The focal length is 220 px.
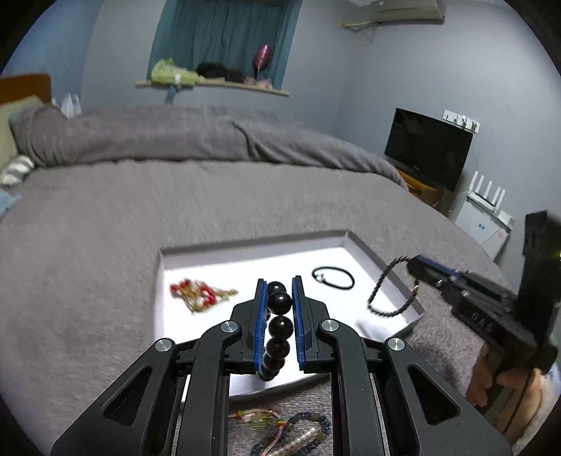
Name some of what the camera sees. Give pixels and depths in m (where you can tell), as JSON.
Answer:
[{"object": "white tray", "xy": [165, 281], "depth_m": 0.241}, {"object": "thin black band", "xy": [333, 278]}, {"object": "dark twisted bracelet", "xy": [389, 295]}, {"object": "grey bed", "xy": [105, 218], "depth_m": 0.312}, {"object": "black bead bracelet", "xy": [279, 326]}]

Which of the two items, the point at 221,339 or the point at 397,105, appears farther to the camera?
the point at 397,105

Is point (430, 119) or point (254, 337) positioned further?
point (430, 119)

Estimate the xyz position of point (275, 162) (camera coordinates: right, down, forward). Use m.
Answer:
(-0.018, -0.243, 0.727)

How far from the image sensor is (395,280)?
0.866ft

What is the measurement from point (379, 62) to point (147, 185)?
2463 mm

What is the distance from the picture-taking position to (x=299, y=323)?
81 mm

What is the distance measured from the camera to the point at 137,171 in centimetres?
49.6

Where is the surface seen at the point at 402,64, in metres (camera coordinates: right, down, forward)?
(1.176, -1.616, 1.363)

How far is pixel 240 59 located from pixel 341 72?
126.9cm

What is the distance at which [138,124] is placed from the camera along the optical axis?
2.049ft

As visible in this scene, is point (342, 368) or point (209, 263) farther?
point (209, 263)

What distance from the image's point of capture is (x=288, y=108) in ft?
6.997

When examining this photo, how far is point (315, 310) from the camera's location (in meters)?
0.089

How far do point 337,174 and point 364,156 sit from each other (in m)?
0.223

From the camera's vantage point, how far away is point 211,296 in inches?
9.15

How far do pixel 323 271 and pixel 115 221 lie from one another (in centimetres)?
37.1

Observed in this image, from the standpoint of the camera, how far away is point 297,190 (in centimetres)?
55.5
